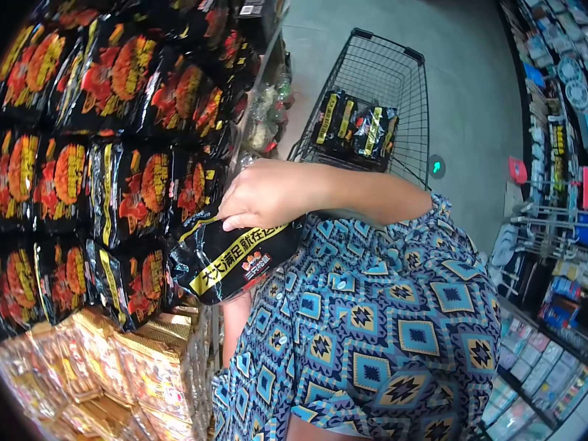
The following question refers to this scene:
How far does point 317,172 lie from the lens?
0.248 m

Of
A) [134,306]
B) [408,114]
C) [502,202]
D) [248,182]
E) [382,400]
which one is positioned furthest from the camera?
[502,202]

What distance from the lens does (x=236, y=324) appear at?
0.445m

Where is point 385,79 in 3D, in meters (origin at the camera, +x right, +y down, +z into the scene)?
(0.435, -0.695, 0.881)

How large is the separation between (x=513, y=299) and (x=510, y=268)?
34.1cm

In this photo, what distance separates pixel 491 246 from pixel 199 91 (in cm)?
227.8

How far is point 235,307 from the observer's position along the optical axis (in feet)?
1.481

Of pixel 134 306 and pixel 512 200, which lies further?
pixel 512 200

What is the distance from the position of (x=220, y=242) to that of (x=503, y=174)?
89.81 inches

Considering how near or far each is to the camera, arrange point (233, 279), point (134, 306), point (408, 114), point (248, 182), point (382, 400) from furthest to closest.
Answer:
1. point (408, 114)
2. point (134, 306)
3. point (233, 279)
4. point (248, 182)
5. point (382, 400)

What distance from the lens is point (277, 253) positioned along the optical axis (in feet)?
1.075

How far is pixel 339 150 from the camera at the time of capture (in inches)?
27.06

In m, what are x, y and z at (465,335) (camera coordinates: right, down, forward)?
(0.144, 0.099, 0.131)

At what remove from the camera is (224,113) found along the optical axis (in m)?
0.556

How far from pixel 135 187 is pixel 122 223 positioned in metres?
0.071

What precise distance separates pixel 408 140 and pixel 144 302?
0.995 meters

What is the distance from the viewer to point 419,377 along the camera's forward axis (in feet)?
0.419

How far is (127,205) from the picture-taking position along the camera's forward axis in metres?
0.335

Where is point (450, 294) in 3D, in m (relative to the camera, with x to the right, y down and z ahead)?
(0.144, 0.069, 0.165)

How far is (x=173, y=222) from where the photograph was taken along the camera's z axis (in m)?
0.462

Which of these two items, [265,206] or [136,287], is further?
[136,287]

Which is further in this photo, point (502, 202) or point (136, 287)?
point (502, 202)

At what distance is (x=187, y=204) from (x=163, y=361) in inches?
15.00
